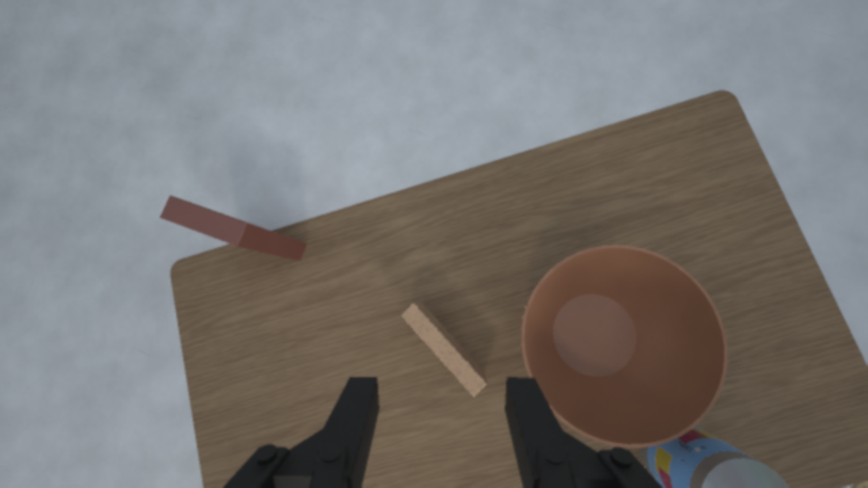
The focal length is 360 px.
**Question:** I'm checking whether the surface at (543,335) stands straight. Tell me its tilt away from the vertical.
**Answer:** 42 degrees

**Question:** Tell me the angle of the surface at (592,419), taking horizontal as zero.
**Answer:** 65 degrees

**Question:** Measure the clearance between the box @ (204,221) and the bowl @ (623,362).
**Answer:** 24.5 centimetres

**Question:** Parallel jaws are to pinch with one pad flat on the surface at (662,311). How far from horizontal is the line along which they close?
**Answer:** 37 degrees

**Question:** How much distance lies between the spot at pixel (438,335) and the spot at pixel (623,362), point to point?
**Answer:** 19.0 centimetres

